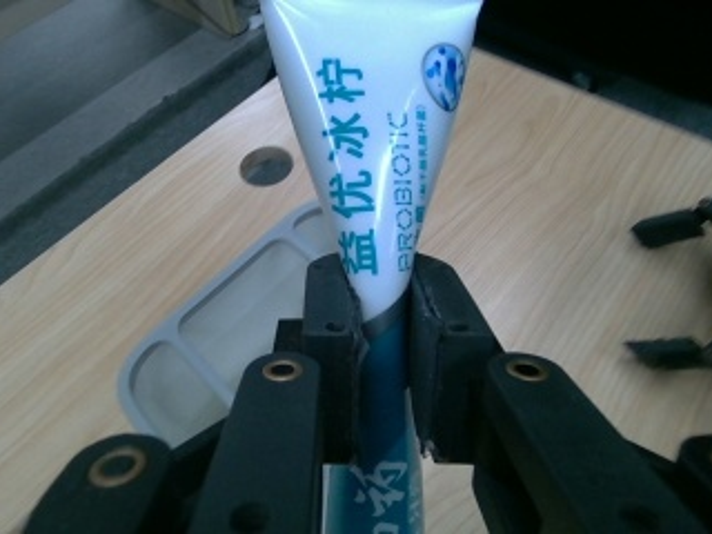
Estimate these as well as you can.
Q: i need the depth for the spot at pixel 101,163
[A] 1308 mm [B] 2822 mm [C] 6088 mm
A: A
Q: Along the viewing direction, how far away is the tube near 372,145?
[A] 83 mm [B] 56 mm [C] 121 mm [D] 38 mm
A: A
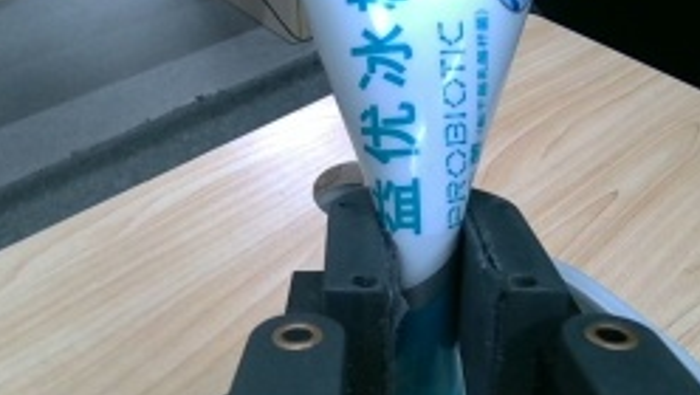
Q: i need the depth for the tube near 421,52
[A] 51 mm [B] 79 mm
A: B
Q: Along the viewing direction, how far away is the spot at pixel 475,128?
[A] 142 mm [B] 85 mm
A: B
